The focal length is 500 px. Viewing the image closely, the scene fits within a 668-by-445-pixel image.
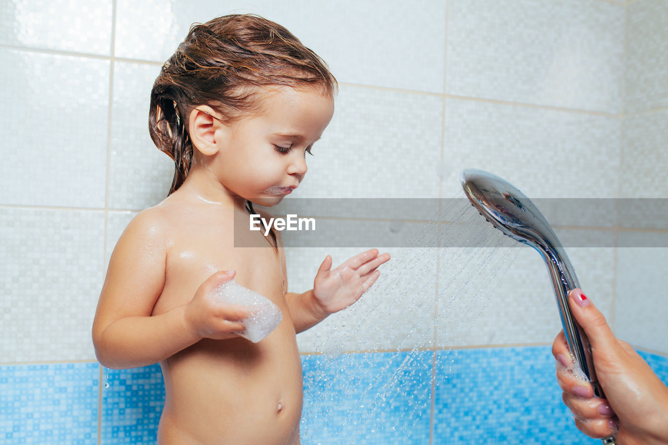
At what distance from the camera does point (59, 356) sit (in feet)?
3.09

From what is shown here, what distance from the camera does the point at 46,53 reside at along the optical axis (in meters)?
0.92

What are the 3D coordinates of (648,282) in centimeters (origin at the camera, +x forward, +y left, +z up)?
(123, -77, -15)

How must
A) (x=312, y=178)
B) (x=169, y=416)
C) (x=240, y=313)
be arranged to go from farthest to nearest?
1. (x=312, y=178)
2. (x=169, y=416)
3. (x=240, y=313)

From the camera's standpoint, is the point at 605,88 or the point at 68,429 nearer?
the point at 68,429

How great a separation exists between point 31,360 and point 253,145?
617 mm

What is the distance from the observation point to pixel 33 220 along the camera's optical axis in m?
0.92

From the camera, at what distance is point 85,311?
951 millimetres

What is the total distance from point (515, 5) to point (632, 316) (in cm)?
83

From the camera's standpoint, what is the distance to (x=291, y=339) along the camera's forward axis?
31.0 inches

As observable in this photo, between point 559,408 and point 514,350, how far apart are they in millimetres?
211

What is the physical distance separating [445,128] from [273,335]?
660 millimetres

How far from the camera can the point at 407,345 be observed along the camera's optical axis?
44.6 inches

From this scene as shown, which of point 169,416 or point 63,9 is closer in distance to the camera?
point 169,416

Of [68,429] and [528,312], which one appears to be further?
[528,312]

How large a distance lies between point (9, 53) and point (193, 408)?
72cm

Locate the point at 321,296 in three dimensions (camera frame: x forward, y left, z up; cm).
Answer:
(85, 2, -13)

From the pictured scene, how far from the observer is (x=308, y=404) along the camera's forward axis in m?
1.06

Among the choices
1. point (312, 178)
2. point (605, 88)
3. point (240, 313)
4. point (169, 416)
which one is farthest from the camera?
point (605, 88)

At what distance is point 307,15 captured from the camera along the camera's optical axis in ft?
3.45

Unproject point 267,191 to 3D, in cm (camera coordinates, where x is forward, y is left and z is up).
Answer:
(74, 10, 5)

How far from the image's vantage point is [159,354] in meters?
0.64

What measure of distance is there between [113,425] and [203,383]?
39 centimetres
